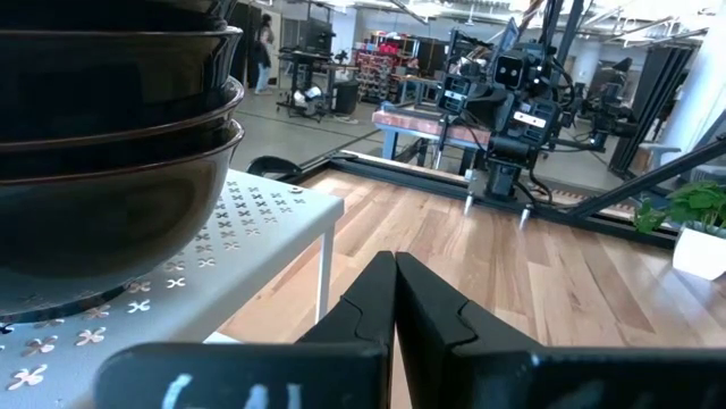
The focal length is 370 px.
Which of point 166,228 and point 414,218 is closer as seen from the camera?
point 166,228

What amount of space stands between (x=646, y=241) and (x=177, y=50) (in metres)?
0.825

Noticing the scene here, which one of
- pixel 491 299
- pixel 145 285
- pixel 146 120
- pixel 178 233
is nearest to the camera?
pixel 146 120

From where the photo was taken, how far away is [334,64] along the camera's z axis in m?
4.201

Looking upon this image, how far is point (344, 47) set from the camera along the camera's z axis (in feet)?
13.813

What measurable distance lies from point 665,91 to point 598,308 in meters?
3.731

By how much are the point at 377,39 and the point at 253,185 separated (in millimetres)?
4252

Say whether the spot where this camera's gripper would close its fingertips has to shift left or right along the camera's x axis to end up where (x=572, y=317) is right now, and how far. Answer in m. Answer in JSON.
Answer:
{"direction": "right", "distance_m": 0.231}

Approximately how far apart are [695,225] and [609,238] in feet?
0.405

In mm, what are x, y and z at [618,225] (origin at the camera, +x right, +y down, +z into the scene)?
(491, 35, 706)

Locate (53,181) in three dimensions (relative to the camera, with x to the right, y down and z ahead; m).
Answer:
(-0.076, -0.006, 0.088)

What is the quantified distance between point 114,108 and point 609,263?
26.42 inches

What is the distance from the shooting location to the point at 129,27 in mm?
92

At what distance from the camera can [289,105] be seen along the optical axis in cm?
447.9

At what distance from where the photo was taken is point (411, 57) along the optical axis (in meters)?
3.959

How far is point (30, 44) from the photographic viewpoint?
79mm

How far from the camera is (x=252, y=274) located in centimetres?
16.9

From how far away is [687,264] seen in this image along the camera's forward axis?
1.872 ft

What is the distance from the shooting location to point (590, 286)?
49.8 centimetres

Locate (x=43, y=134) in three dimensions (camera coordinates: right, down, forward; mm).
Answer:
(-76, -17, 86)

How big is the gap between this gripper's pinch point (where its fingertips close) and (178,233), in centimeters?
8.0

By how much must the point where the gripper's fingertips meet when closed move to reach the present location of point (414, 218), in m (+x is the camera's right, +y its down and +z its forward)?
(0.075, 0.000, 0.528)

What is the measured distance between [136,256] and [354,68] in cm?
434.5

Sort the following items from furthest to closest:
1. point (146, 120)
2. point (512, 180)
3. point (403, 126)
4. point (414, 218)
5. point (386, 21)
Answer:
point (386, 21), point (403, 126), point (512, 180), point (414, 218), point (146, 120)

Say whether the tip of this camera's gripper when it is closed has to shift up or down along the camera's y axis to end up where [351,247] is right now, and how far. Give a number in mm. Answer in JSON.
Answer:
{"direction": "down", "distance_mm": 36}

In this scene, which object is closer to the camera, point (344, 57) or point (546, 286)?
point (546, 286)

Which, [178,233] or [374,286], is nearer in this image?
[374,286]
